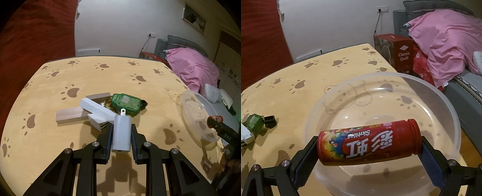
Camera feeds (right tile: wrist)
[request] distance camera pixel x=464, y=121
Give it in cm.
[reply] Pixel x=464, y=121 has a depth from the camera of 74.7 cm.
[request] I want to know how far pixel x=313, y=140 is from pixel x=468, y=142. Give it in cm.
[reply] Pixel x=313, y=140 and pixel x=468, y=142 are 114.1 cm apart.
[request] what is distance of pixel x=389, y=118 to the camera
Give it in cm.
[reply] The distance from the camera to pixel x=389, y=118 is 19.9 cm.
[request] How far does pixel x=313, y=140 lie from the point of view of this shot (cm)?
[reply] The camera is separated from pixel x=313, y=140 by 10.1 cm.
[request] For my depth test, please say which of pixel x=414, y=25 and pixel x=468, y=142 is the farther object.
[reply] Comparing pixel x=468, y=142 and pixel x=414, y=25, the more distant object is pixel x=414, y=25.
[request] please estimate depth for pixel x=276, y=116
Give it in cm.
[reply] Judging by eye, pixel x=276, y=116 is 25.2 cm from the camera.
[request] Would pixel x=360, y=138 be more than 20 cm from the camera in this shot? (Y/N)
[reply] N
